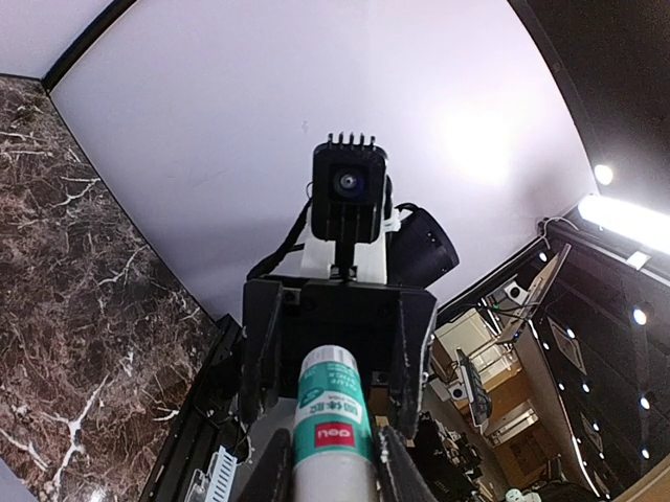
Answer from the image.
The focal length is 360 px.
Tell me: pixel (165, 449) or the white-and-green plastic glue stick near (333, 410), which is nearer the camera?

the white-and-green plastic glue stick near (333, 410)

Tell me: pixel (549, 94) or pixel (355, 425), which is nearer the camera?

pixel (355, 425)

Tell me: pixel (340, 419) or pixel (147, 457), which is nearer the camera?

pixel (340, 419)

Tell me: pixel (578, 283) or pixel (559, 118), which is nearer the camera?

pixel (559, 118)

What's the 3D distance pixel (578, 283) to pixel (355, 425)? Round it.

492 cm

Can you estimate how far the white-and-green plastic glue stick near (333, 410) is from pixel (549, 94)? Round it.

85 cm

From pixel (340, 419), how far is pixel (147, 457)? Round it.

42 cm

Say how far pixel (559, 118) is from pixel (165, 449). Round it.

98 cm

